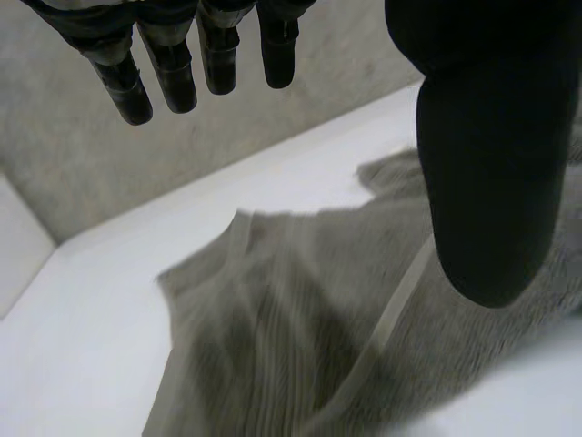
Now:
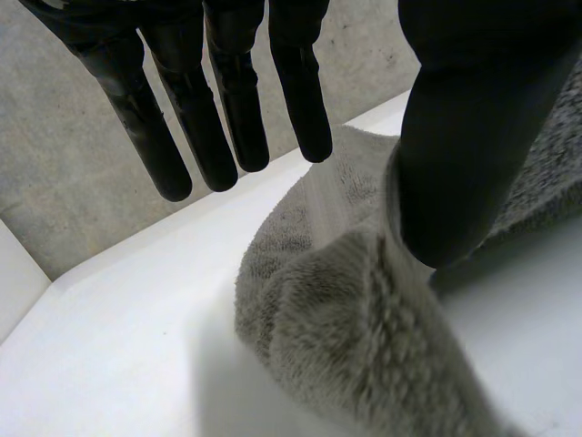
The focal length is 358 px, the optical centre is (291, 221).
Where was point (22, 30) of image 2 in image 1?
[36, 29]
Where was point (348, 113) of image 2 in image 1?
[326, 115]
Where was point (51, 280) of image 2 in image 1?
[58, 244]
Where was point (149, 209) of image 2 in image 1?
[143, 190]
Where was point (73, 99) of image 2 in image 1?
[79, 92]
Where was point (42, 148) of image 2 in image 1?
[51, 133]
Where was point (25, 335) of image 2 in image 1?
[38, 292]
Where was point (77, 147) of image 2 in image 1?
[82, 134]
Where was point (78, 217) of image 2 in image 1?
[81, 193]
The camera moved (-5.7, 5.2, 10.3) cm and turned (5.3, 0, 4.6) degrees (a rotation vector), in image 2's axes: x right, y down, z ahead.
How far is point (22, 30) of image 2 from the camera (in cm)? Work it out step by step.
Same point in image 1: (36, 29)
Lens distortion: small
Corrected for the turn = (36, 29) rotated by (-5.3, 0, -4.6) degrees = (34, 89)
Parallax in y = 89 - 30 = 59 px
Pixels from centre = 89 - 221 = -132 px
Depth = (focal length · move down - pixels from centre · move ahead) / parallax = (358 · 5.2 - (-132) · 10.3) / 59 = (1861.6 - (-1359.6)) / 59 = 3221.2 / 59 = 54.6 cm
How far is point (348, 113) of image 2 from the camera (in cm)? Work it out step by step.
Same point in image 1: (326, 115)
Lens distortion: small
Corrected for the turn = (326, 115) rotated by (-5.3, 0, -4.6) degrees = (318, 148)
Parallax in y = 148 - 113 = 35 px
Pixels from centre = 148 - 221 = -73 px
Depth = (focal length · move down - pixels from centre · move ahead) / parallax = (358 · 5.2 - (-73) · 10.3) / 35 = (1861.6 - (-751.9)) / 35 = 2613.5 / 35 = 74.7 cm
